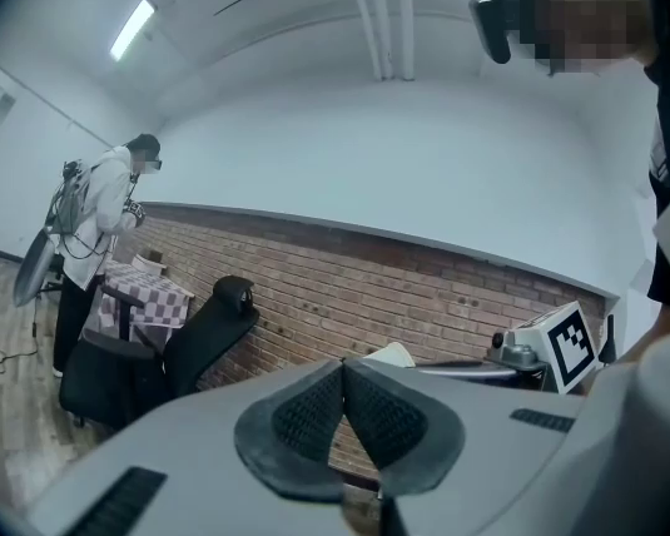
farther from lens, the point at column 450, row 391 or the point at column 395, row 227 = the point at column 395, row 227
the point at column 266, row 273 distance from lens = 112.1cm
est. distance the point at column 185, row 256 to the point at column 308, row 183 = 121.9cm
lens-to-point at column 185, row 256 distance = 136.4cm
the point at column 308, row 183 z distance from camera = 102.2cm
the point at column 500, row 154–the point at column 266, row 273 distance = 157.4cm
the point at column 500, row 154 range from camera = 77.4cm
viewer distance to the point at column 246, row 264 = 117.4cm
